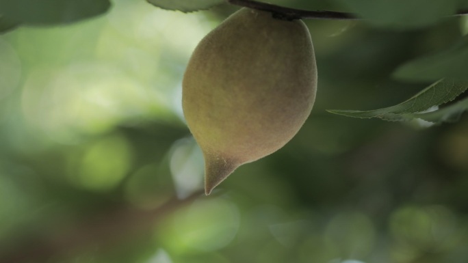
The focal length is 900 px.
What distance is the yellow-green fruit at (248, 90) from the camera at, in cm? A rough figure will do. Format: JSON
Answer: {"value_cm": 28}
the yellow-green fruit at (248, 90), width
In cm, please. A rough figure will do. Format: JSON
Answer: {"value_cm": 4}
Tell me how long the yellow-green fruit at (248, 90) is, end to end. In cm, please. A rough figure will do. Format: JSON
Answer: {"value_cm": 6}
